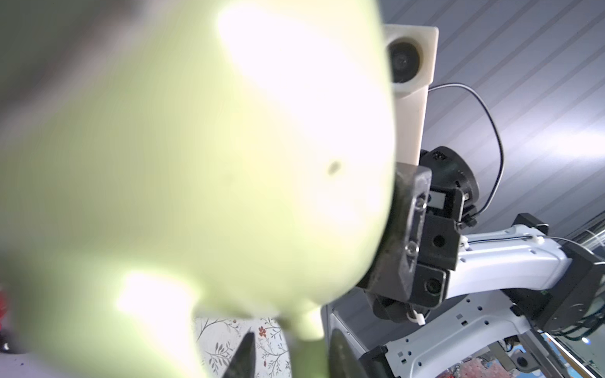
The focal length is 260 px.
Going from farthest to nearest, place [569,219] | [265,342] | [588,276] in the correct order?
[569,219] > [265,342] > [588,276]

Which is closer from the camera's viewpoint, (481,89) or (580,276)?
(580,276)

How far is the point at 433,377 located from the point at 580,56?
0.692 m

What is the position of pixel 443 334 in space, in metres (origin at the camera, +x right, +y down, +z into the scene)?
(0.208, 0.201, 0.388)

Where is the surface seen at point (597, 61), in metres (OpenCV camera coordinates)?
(0.630, -0.255, 0.589)

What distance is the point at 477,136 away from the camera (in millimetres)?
639

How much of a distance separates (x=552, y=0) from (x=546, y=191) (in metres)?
0.386

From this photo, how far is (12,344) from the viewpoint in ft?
0.605

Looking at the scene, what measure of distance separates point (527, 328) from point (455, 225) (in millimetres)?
314

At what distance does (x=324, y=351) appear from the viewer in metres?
0.080

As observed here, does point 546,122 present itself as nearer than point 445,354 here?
No

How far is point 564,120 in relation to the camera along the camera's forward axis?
0.617 metres

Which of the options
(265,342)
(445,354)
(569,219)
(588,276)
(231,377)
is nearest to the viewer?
(231,377)

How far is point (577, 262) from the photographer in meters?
0.294

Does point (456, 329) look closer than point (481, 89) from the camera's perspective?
Yes

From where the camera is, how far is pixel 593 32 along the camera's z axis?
0.578 meters

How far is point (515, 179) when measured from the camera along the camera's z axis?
651 millimetres

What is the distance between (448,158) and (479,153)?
52.2 centimetres

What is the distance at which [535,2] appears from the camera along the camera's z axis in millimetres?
573

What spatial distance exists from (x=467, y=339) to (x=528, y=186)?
46.9 centimetres

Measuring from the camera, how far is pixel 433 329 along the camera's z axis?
40.0 cm

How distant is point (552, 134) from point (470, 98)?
0.203 meters

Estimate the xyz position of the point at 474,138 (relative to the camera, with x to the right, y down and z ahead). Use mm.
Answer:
(407, -111, 640)
